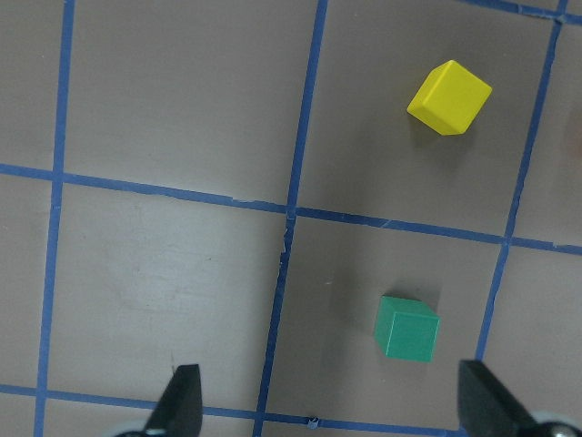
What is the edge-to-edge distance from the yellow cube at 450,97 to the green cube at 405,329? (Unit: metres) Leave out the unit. 0.18
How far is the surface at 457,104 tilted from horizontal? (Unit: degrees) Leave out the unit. 1
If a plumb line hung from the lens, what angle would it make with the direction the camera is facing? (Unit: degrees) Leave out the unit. 9
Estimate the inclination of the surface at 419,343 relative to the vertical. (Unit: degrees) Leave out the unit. 89
